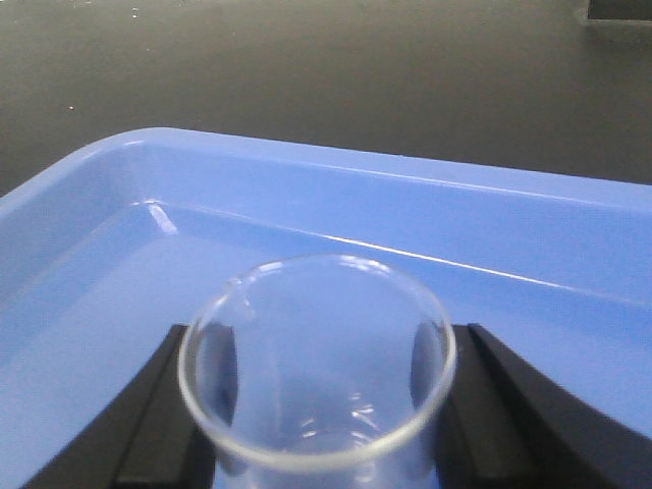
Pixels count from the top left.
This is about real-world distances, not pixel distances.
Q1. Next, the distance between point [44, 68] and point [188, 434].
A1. about 49.0 cm

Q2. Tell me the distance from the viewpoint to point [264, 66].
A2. about 40.0 cm

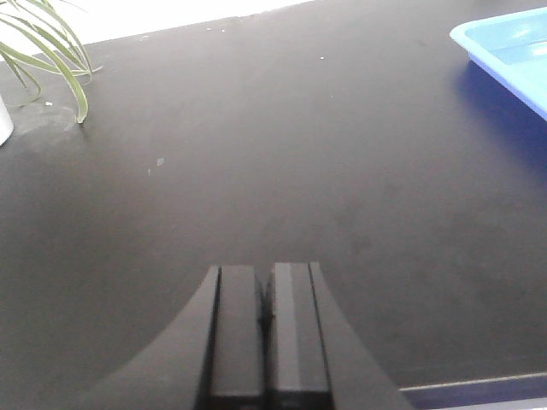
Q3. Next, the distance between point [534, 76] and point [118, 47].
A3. about 64.3 cm

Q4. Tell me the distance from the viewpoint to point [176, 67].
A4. about 62.9 cm

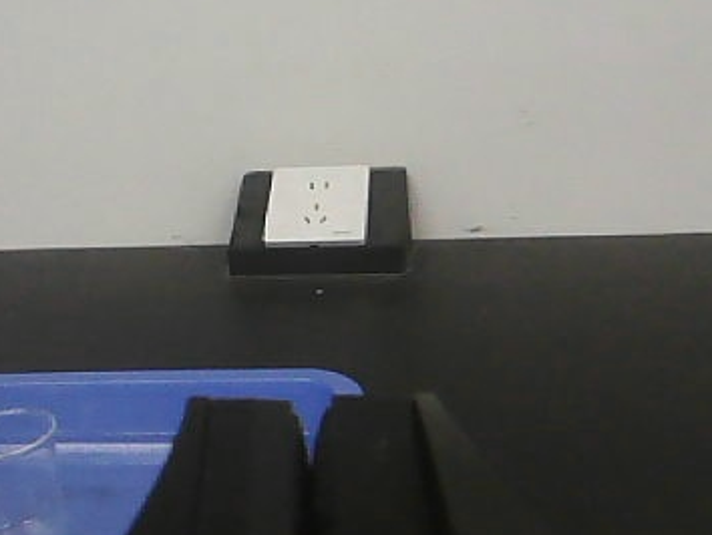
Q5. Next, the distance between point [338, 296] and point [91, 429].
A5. about 24.7 cm

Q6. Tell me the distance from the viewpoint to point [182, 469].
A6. about 10.1 cm

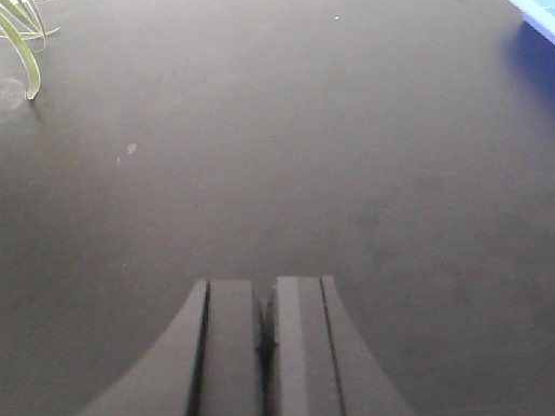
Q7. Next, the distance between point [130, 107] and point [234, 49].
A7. about 12.7 cm

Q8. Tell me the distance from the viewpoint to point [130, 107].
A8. about 47.0 cm

